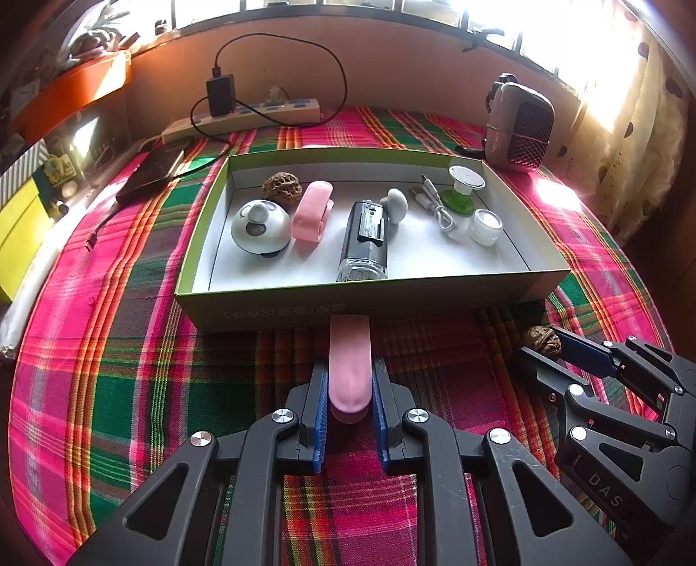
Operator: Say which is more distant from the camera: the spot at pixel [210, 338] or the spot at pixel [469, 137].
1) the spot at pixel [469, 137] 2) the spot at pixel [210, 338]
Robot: 1)
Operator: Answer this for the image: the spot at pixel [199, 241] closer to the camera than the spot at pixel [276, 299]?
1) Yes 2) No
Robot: 2)
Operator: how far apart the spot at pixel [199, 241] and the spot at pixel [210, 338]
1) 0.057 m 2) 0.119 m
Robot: 1)
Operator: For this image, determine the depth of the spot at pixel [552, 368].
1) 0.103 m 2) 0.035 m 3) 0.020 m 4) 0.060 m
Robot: 1)
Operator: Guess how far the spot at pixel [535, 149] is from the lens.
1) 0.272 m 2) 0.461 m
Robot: 1)
